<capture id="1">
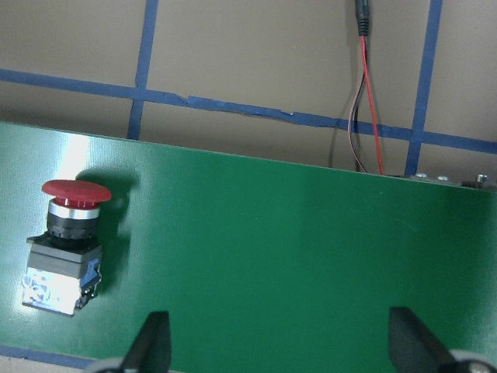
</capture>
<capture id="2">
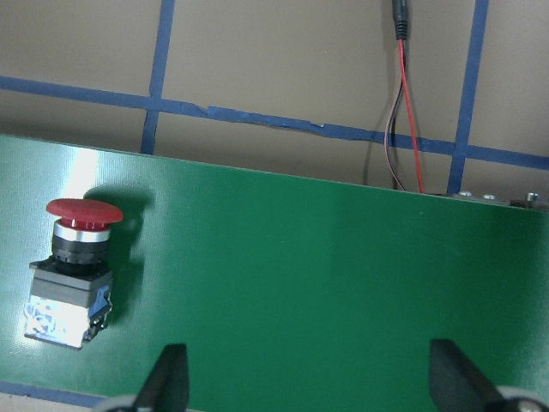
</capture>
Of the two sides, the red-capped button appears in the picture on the left.
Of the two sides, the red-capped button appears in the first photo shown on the left.
